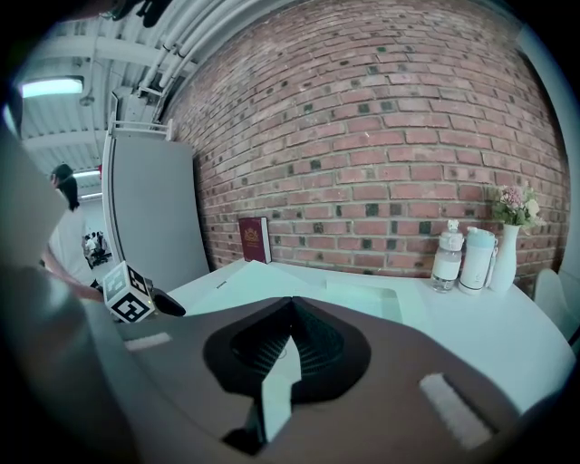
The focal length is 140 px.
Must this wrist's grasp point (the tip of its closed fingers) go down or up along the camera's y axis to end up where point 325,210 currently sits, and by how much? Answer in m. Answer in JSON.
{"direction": "up", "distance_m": 0.121}

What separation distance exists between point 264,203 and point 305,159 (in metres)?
0.260

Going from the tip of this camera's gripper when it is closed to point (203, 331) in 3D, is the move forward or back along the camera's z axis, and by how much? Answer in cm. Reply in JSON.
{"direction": "back", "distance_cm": 6.4}

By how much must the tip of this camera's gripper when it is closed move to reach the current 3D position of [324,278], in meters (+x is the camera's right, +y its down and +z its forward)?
(0.120, 0.121, 0.357)

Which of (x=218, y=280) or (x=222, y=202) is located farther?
(x=222, y=202)

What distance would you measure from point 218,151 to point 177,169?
28.9 cm

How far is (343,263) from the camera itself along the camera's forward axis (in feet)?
1.606

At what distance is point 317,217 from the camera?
1.649ft

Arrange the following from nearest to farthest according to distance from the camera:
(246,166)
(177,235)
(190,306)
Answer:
(190,306) < (246,166) < (177,235)

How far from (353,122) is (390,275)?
53.9cm

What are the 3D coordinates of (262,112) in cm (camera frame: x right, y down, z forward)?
(-13.9, -53.4, 50.7)

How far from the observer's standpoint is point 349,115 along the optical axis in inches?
14.39

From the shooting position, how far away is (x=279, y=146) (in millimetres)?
508

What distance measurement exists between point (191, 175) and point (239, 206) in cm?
45.1

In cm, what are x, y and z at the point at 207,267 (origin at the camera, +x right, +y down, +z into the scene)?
(-61.0, 27.2, 86.7)

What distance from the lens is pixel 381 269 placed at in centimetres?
42.7

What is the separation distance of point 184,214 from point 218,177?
32.4cm

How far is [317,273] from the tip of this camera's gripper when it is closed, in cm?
42.8

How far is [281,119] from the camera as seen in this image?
477 mm

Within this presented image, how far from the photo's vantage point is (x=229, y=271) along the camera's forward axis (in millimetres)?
573

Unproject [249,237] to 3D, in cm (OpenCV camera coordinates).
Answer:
(-20.0, 3.8, 62.0)

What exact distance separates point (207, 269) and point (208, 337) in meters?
1.040

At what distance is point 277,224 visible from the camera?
592 millimetres

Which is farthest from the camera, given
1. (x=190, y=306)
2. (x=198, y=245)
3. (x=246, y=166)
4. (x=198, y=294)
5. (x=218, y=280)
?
(x=198, y=245)

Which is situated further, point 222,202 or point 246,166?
point 222,202

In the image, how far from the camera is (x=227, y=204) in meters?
0.729

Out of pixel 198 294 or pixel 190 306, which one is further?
pixel 198 294
